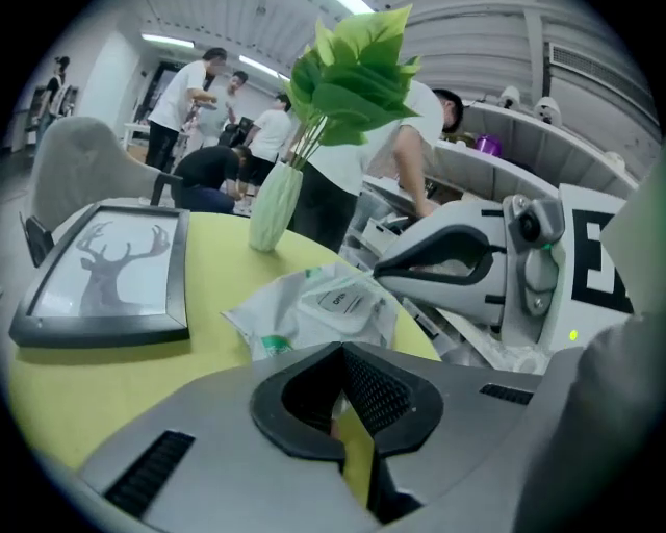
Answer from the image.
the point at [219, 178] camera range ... 105.2 centimetres
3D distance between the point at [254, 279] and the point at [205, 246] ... 8.2 centimetres
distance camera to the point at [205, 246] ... 16.7 centimetres
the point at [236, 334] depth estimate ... 11.1 centimetres
